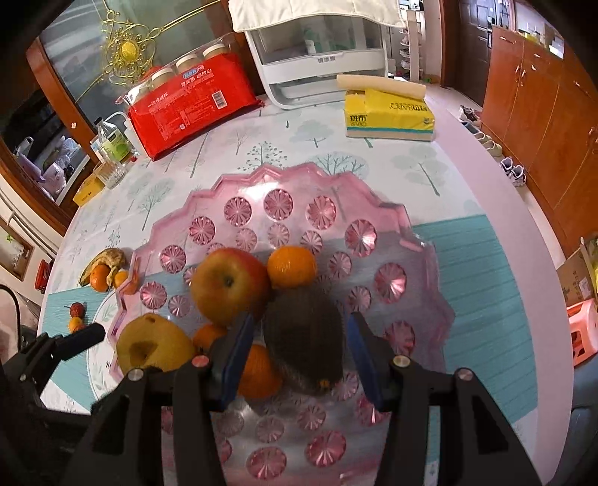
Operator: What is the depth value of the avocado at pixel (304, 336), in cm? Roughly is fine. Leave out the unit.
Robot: 13
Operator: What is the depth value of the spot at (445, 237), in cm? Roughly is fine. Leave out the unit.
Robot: 20
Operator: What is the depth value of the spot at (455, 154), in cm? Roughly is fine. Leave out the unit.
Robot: 25
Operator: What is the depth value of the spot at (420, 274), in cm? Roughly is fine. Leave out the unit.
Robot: 13
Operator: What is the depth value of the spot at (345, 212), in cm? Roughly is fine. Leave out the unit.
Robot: 18
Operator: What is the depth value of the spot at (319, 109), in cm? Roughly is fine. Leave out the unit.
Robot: 38
